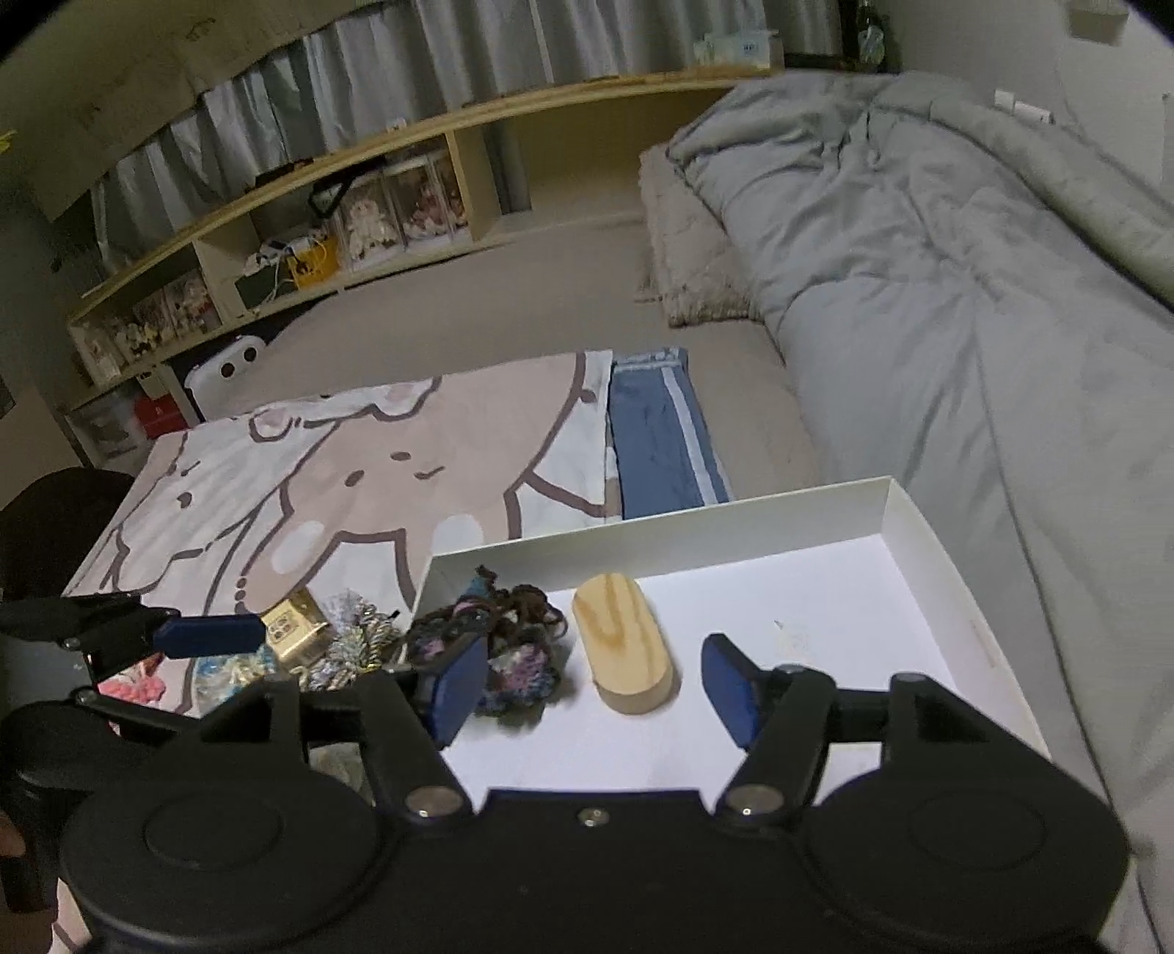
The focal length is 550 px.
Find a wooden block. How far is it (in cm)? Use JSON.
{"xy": [629, 660], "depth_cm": 29.4}
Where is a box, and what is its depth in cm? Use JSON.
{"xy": [841, 581], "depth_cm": 33.0}
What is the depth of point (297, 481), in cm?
52.8
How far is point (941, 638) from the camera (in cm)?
27.4
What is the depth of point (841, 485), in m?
0.329
